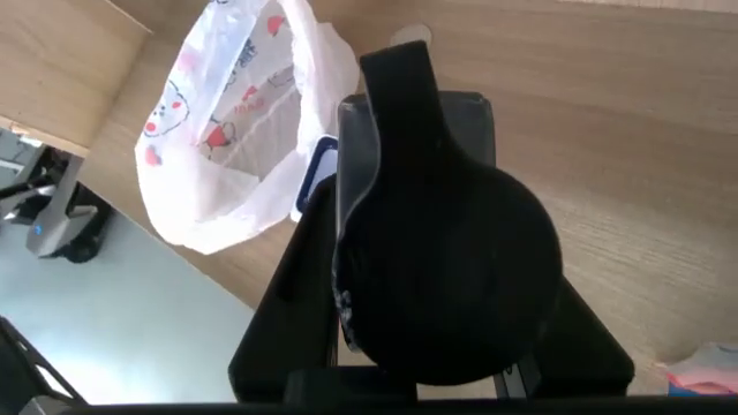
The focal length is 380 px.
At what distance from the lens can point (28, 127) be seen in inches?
26.44

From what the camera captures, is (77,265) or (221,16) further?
(77,265)

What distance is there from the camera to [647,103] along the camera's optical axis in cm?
34.3

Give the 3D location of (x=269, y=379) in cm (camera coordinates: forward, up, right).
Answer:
(6.9, -3.3, -1.9)

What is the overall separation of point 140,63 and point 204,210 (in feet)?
1.406

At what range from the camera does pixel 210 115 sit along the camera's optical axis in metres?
0.494

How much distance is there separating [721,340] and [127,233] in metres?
2.002

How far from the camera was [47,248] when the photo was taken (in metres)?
1.557

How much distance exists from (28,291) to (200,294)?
3.914 feet

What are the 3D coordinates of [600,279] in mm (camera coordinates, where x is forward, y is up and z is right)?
(319, -64, 197)

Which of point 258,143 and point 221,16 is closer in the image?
point 221,16

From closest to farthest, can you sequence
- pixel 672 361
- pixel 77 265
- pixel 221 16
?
pixel 672 361 < pixel 221 16 < pixel 77 265

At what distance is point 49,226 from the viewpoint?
1568 millimetres

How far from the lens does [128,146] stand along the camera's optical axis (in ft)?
2.207

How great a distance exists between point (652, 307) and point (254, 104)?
0.525 meters

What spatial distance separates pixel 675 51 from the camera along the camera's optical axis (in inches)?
13.53

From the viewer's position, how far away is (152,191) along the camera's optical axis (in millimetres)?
480

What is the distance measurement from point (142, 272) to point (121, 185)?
116.5 cm

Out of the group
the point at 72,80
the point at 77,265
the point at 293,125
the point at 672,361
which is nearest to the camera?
the point at 672,361

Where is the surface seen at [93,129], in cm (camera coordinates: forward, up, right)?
(74.7, 15.0, -55.2)

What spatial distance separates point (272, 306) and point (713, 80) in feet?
1.388

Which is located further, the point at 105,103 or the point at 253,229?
the point at 105,103

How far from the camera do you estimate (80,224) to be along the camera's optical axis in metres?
1.611
